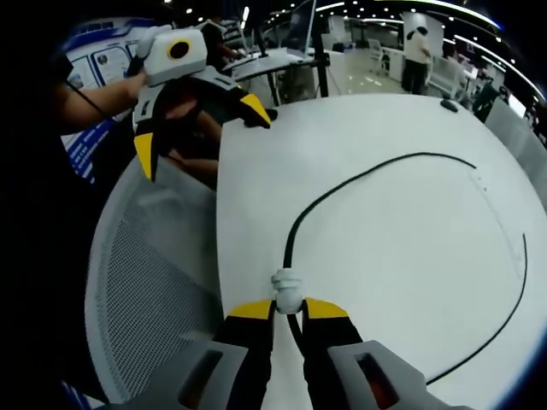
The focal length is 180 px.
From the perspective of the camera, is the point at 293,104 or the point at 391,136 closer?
the point at 391,136

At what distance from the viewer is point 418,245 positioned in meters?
0.210

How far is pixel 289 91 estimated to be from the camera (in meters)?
2.180

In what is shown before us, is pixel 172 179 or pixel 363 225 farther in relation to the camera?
pixel 172 179

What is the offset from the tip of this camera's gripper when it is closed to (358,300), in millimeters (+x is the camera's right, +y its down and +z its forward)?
(92, 48, 67)

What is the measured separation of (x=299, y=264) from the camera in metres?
0.236

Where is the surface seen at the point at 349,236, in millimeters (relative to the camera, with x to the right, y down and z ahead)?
(96, 34, 244)

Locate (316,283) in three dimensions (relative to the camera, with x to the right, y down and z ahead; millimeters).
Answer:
(45, 91, 217)

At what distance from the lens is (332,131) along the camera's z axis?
390 mm

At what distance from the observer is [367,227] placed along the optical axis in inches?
9.67

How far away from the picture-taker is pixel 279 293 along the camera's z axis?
4.67 inches

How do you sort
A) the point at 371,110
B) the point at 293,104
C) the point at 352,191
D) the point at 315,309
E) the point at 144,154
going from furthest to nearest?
the point at 293,104 > the point at 371,110 > the point at 352,191 > the point at 144,154 > the point at 315,309

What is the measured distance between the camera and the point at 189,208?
1.001 feet

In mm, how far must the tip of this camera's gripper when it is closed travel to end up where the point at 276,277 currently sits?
17

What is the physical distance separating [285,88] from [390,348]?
9.125 ft

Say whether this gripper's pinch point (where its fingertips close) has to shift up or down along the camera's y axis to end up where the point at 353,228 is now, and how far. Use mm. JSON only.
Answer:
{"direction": "up", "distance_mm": 38}

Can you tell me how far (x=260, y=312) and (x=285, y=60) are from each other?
2.216ft

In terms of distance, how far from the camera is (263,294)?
0.221 meters

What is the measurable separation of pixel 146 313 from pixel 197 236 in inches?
6.45

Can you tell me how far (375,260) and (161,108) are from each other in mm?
333

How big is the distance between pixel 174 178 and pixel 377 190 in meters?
0.368

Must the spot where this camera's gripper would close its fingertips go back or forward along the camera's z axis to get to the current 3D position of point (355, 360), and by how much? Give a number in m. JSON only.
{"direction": "back", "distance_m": 0.080}

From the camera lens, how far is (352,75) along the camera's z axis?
2811mm

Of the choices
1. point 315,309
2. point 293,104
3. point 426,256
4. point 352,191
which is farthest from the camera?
point 293,104

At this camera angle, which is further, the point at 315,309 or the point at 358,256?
the point at 358,256

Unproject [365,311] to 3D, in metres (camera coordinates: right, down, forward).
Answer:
(0.104, 0.123, 0.183)

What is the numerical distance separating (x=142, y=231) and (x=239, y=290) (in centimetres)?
17.5
